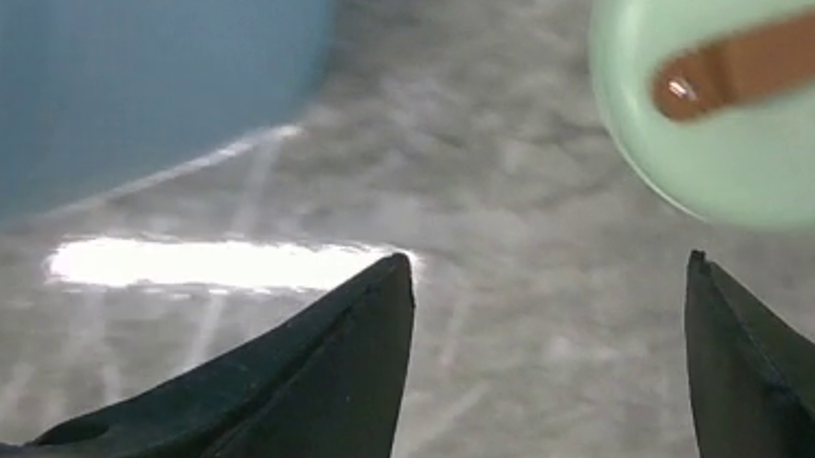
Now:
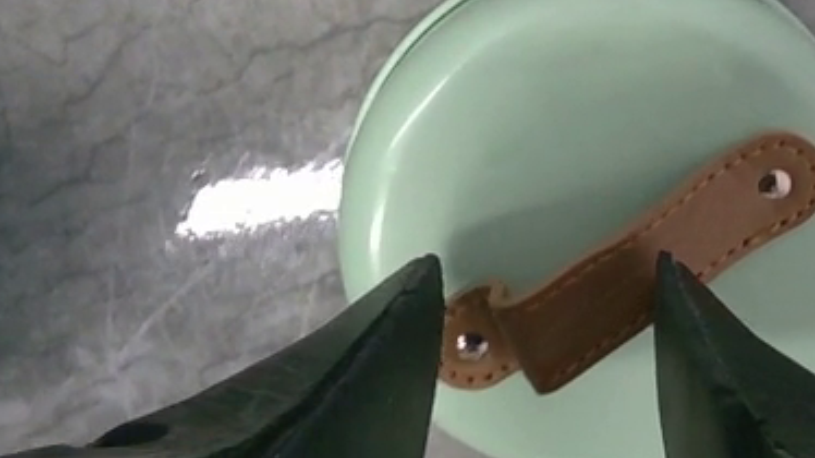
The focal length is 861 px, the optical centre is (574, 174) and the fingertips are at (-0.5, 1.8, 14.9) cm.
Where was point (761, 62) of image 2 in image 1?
out of view
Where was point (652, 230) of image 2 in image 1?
out of view
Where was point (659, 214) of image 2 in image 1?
out of view
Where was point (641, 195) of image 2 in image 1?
out of view
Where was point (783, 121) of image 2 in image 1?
out of view
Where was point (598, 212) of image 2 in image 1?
[787, 8]
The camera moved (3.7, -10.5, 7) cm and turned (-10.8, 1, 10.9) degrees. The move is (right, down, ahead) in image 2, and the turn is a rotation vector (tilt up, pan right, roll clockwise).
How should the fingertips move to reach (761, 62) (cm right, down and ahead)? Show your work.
Match in image 1: out of view, so can't triangulate
Depth by eye ≈ 15.1 cm
Right of the camera = (x - centre x) * depth / focal length = (761 - 574) * 15.1 / 861 = 3.3 cm
Down from the camera = (y - centre y) * depth / focal length = (62 - 174) * 15.1 / 861 = -2.0 cm
Offset = (right, down, depth) - fingertips = (3.3, -2.0, 15.1) - (-0.5, 1.8, 14.9) = (3.8, -3.8, 0.2) cm
Between the fingers? no
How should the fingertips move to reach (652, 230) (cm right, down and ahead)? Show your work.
Match in image 1: out of view, so can't triangulate
Depth by eye ≈ 14.7 cm
Right of the camera = (x - centre x) * depth / focal length = (652 - 574) * 14.7 / 861 = 1.3 cm
Down from the camera = (y - centre y) * depth / focal length = (230 - 174) * 14.7 / 861 = 1.0 cm
Offset = (right, down, depth) - fingertips = (1.3, 1.0, 14.7) - (-0.5, 1.8, 14.9) = (1.8, -0.8, -0.2) cm
Between the fingers? maybe
